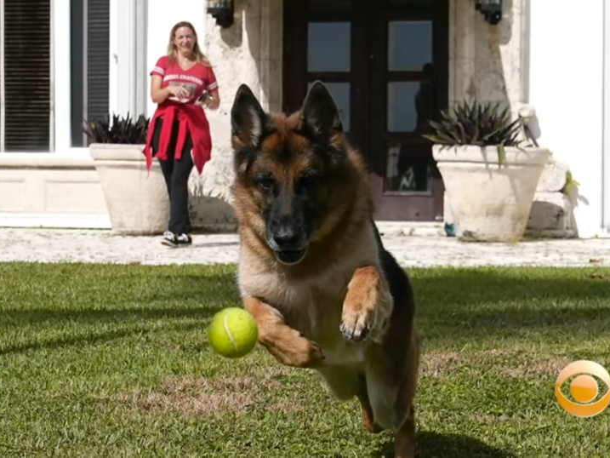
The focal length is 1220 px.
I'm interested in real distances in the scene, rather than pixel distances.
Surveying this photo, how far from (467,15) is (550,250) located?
314 centimetres

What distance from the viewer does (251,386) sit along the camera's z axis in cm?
573

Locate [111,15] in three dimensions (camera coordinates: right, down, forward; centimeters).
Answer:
(-241, -265, 1510)

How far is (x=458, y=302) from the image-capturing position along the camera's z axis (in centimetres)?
848

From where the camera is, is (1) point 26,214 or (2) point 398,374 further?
(1) point 26,214

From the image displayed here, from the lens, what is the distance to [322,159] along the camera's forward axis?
4661 millimetres

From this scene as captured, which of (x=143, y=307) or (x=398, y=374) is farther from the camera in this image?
(x=143, y=307)

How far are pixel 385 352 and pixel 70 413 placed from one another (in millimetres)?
1459

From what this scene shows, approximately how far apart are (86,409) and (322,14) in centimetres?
1028

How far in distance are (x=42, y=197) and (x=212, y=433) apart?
10.9 metres

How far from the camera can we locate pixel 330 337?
4.61 m

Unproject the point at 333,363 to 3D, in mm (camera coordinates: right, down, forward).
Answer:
(106, 510, 4611)

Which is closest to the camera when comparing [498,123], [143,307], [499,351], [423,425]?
[423,425]

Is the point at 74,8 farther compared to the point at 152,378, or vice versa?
the point at 74,8

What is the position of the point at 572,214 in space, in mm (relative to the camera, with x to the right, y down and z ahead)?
(3107, -163, 14196)

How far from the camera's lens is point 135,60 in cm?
1498

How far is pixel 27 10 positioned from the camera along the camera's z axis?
1540 cm

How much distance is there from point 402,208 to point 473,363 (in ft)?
28.0

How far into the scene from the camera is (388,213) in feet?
48.4

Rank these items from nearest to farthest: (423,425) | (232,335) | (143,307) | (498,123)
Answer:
1. (232,335)
2. (423,425)
3. (143,307)
4. (498,123)

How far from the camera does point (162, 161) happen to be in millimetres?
12657

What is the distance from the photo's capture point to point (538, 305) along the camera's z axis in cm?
838

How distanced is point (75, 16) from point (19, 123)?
1.55m
